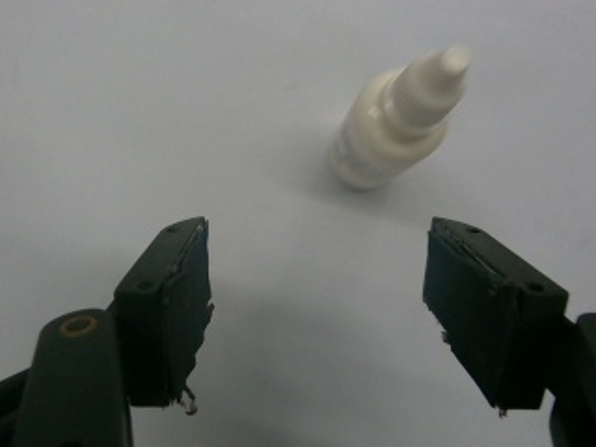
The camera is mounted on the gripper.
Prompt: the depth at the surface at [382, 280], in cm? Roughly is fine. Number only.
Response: 17

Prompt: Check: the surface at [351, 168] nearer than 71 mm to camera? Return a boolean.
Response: false

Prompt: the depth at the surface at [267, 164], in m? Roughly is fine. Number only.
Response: 0.17

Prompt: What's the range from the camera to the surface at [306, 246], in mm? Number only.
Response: 171

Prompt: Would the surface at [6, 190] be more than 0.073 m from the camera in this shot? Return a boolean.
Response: true

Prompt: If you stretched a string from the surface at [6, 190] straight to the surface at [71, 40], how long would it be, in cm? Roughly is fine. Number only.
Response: 7

